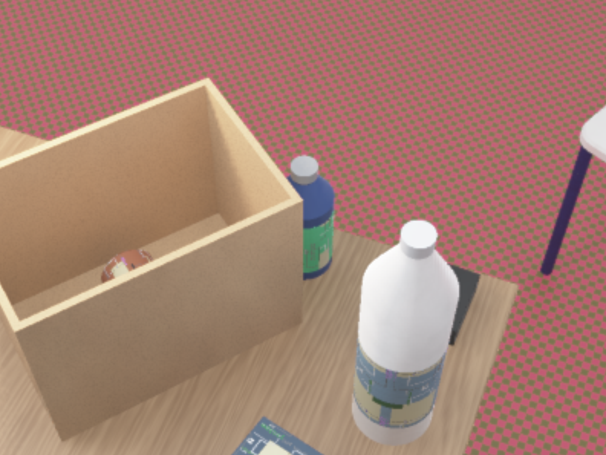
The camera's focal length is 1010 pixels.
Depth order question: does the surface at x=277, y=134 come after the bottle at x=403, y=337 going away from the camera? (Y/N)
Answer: Y.
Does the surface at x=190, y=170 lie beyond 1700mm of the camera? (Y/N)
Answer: N.
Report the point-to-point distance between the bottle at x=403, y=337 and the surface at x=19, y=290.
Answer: 496mm.
